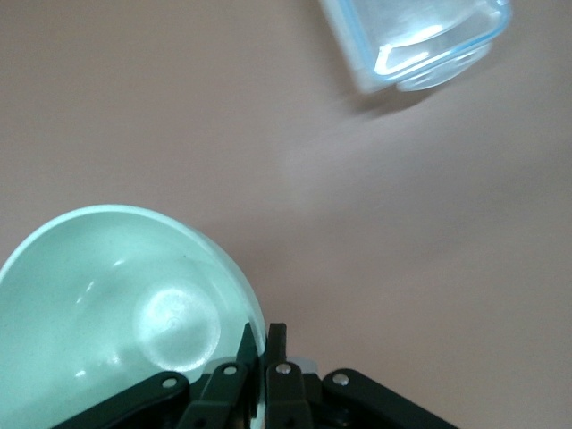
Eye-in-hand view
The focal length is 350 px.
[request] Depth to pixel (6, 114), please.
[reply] 0.394 meters
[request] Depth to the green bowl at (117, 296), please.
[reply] 0.194 meters
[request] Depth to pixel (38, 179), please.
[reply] 0.399 meters
